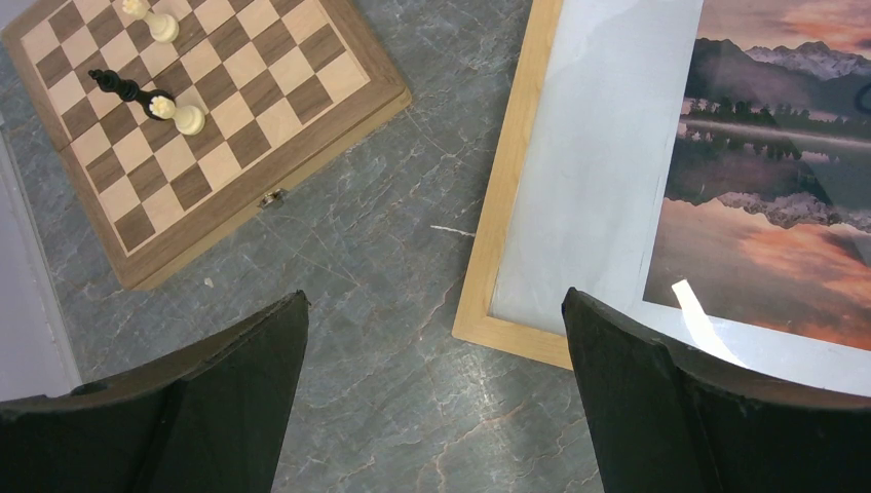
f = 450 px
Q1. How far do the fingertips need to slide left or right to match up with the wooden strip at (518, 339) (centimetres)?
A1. 5.7 centimetres right

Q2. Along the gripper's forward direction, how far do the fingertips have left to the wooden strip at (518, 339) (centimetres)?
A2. About 7.5 centimetres

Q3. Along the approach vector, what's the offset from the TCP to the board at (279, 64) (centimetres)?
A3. About 26.2 centimetres

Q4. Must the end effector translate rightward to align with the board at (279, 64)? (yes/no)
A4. No

